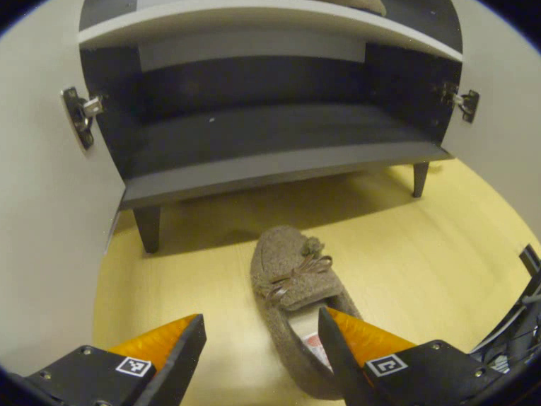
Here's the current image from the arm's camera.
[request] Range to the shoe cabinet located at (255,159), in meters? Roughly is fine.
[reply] 0.23 m
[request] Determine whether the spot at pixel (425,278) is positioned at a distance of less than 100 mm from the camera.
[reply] nope
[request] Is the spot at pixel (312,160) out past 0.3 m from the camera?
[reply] nope
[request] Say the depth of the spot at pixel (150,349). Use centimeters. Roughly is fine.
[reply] 8 cm
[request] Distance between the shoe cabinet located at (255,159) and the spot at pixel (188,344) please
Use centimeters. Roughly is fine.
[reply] 20 cm
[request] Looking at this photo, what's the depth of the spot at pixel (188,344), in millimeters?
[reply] 99 mm
